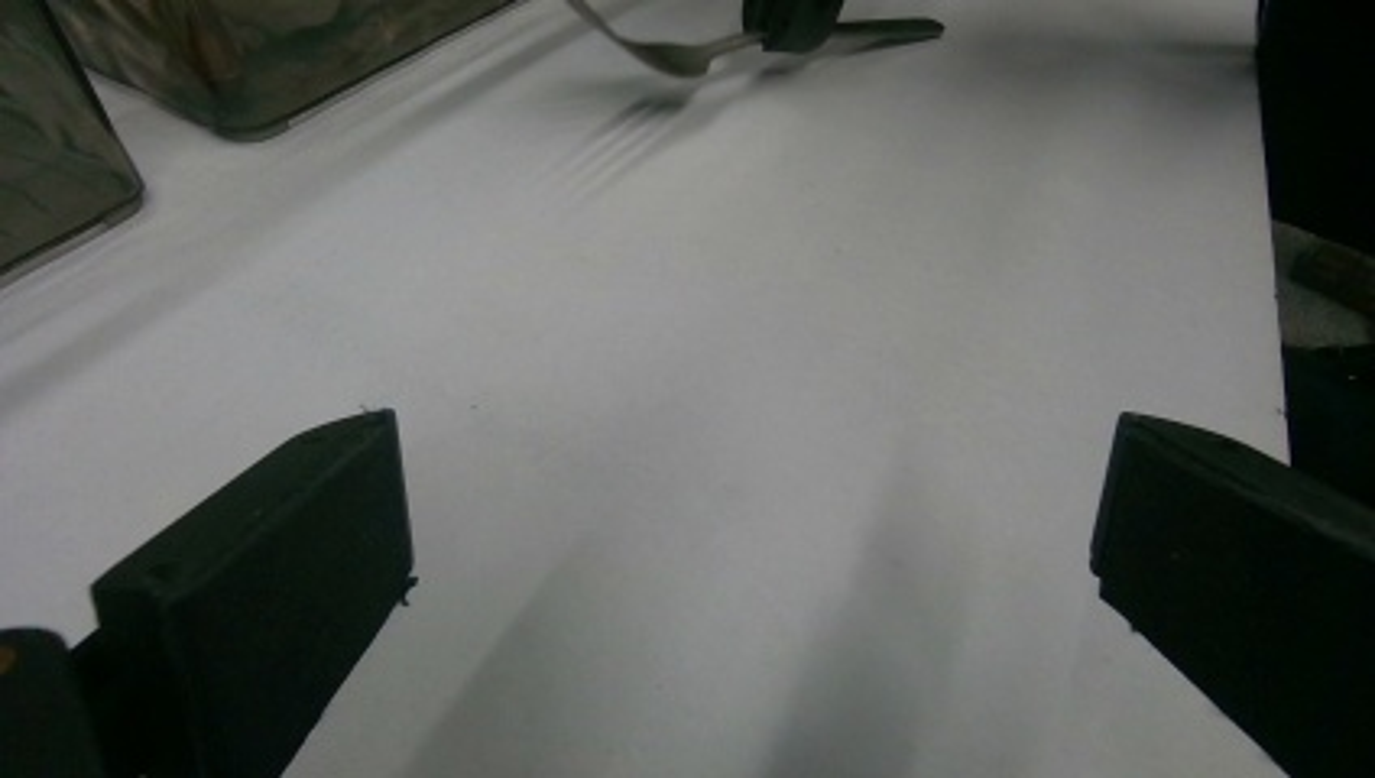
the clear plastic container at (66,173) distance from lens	15.1 cm.
